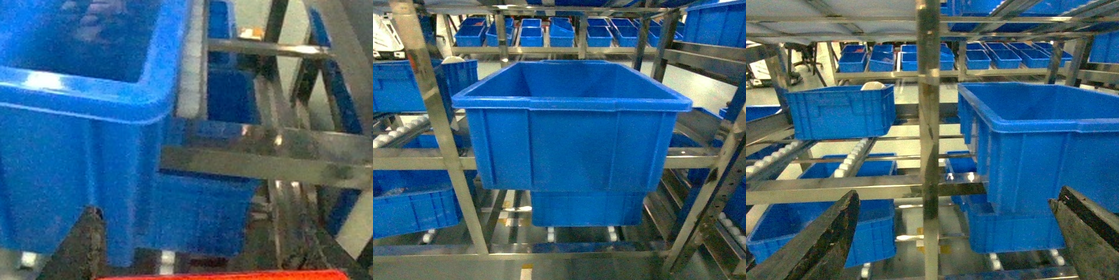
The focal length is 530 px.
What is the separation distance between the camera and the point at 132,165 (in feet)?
1.005

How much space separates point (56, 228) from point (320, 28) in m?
0.557

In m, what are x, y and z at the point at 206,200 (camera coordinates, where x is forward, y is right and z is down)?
(0.824, 0.029, 0.093)

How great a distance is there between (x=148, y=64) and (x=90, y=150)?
0.057 metres

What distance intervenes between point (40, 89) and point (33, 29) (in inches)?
15.71

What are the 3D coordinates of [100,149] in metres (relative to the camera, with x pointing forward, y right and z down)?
(0.296, -0.048, 0.005)

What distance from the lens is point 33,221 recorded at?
1.154 feet

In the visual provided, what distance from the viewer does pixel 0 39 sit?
60.8 centimetres

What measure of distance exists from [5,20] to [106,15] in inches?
4.96

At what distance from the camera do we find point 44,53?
595mm

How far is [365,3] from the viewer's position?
70.2 centimetres

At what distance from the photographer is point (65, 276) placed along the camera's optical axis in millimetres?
73

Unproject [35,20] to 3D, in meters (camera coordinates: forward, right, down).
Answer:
(0.643, -0.189, -0.149)

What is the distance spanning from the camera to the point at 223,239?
880 millimetres

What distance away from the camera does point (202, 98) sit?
1.931 feet

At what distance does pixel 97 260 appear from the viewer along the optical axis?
0.337 ft
